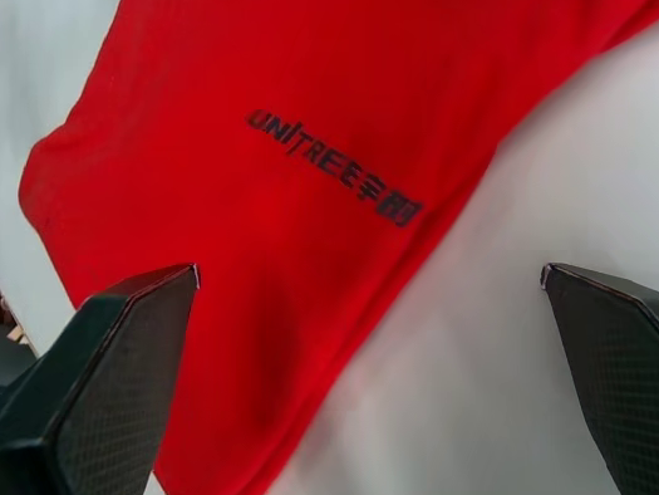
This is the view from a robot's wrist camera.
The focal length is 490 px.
(1) Quick one: depth of pixel 520,217 in cm? Reply in plain English.
Solution: The depth of pixel 520,217 is 10.5 cm.
(2) Distance, pixel 473,167 to the pale table at 535,344 in cm? Reply in plain English.
Solution: Pixel 473,167 and the pale table at 535,344 sit about 4.0 cm from each other.
(3) How far off is the pale table at 535,344 from whoever took this picture in cm? Reply in plain English.
Solution: Along the camera's viewing axis, the pale table at 535,344 is 10.1 cm out.
(4) I'd like to know which is nearer the camera: pixel 473,167 or pixel 257,157. Reply in plain English.
Solution: Pixel 473,167 and pixel 257,157 differ in depth, and the closer of them is pixel 473,167.
(5) Could you work out the distance between pixel 166,288 and pixel 257,157 in cm? Reply in plain English.
Solution: A straight line from pixel 166,288 to pixel 257,157 would be 6.0 cm long.
